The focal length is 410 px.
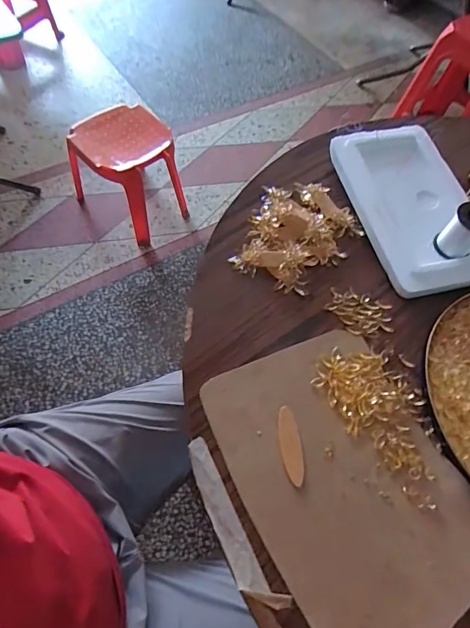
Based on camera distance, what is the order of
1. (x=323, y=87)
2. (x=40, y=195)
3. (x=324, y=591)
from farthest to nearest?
1. (x=323, y=87)
2. (x=40, y=195)
3. (x=324, y=591)

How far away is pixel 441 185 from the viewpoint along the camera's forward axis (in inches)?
21.27

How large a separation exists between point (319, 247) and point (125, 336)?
2.946 ft

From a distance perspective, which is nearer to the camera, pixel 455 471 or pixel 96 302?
pixel 455 471

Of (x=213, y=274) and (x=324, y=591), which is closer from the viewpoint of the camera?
(x=324, y=591)

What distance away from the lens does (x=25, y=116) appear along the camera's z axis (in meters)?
1.748

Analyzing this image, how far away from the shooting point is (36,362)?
3.883 ft

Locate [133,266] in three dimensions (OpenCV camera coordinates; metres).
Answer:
(-0.345, -0.160, 1.404)

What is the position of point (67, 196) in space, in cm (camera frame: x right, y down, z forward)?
(-61.2, -42.9, 150.5)

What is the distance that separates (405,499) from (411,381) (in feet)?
0.386

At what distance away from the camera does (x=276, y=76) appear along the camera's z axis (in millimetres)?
1926

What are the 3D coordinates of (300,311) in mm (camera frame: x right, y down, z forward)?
(74, -3, 467)

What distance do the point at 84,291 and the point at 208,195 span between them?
1.942 feet

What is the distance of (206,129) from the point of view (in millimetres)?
1795

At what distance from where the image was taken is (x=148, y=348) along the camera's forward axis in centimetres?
125.8

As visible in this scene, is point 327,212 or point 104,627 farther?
point 327,212

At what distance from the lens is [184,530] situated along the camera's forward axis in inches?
39.07

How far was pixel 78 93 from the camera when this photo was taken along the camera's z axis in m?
1.957

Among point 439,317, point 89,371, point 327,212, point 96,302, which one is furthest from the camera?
point 96,302

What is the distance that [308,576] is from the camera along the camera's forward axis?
336 mm

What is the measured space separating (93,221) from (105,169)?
33.9cm

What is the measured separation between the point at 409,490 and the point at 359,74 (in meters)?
2.226

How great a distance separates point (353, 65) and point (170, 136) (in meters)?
1.163
